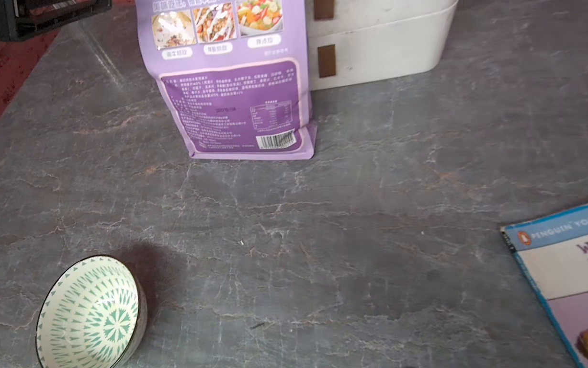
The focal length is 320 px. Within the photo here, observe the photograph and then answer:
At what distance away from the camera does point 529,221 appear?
0.337m

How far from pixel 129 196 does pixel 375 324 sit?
336 mm

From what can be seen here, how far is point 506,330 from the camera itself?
0.988 ft

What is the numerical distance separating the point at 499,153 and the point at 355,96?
16.5 centimetres

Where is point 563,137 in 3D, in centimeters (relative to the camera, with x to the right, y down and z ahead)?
(26.2, -4.1, 38.1)

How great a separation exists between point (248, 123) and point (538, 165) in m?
0.291

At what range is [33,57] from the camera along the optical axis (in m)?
0.650

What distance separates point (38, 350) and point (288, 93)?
13.40 inches

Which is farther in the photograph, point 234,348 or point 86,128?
point 86,128

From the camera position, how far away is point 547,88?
1.351 feet

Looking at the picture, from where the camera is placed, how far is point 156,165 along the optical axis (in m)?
0.433

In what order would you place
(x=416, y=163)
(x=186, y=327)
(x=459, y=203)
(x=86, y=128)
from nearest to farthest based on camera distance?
(x=186, y=327) → (x=459, y=203) → (x=416, y=163) → (x=86, y=128)

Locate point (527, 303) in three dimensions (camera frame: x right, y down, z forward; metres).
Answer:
(0.193, 0.096, 0.310)

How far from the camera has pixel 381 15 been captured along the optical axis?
377 mm

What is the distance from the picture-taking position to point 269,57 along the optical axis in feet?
1.026

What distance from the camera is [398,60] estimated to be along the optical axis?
16.82 inches

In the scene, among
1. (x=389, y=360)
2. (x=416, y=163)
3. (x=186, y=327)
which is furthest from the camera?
(x=416, y=163)

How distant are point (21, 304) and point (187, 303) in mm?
236

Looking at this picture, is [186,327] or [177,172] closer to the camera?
[186,327]

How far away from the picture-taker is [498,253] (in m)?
0.332

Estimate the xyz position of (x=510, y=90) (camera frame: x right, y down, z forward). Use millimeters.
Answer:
(233, -94, 416)

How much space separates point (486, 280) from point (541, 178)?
11.5 cm

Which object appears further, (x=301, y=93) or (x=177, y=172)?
(x=177, y=172)
